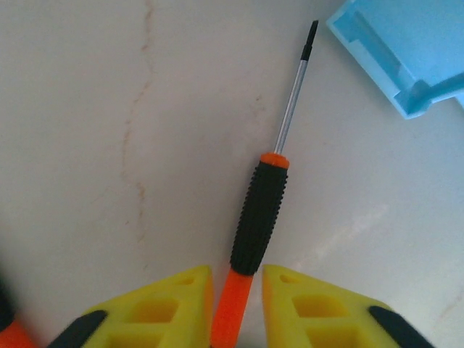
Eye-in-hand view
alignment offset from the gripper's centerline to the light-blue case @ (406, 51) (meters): 0.056 right, then 0.068 up
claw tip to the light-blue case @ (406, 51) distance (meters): 0.094
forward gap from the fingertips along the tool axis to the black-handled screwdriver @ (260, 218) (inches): 0.7
